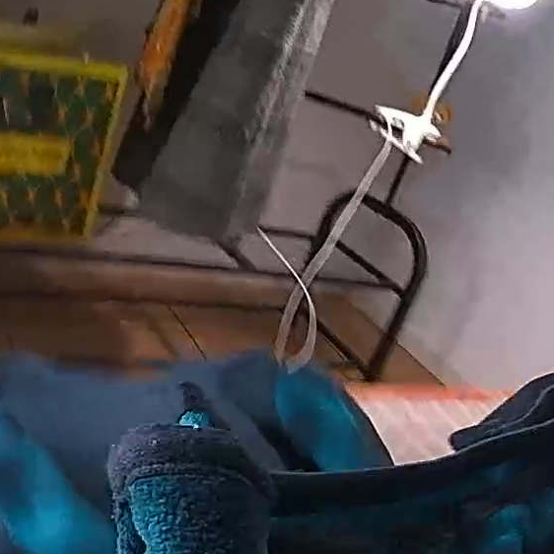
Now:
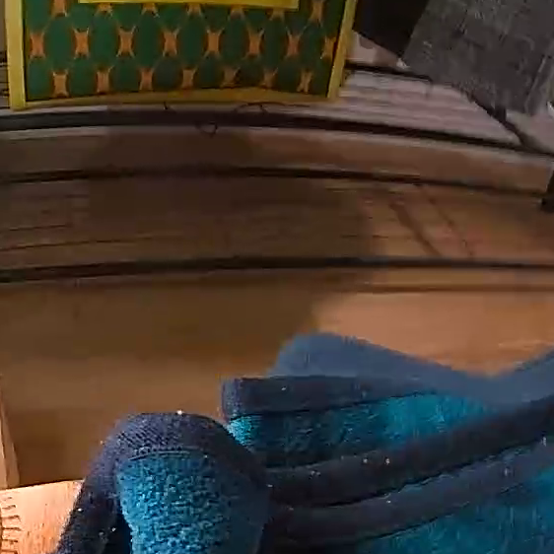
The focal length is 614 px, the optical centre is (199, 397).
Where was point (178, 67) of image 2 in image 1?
out of view
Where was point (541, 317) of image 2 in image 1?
hidden
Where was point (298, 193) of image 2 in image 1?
[69, 310]
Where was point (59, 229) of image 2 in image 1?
out of view
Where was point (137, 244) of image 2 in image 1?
out of view
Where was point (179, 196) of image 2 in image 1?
out of view
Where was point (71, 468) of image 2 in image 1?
out of view
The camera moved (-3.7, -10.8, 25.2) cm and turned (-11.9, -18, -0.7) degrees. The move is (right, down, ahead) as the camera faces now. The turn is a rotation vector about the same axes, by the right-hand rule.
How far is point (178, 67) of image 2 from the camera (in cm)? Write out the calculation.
Match in image 1: out of view, so can't triangulate
Depth by eye: about 57.4 cm
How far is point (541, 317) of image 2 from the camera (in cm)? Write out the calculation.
Match in image 1: hidden, so can't triangulate
Depth by eye: about 83.7 cm
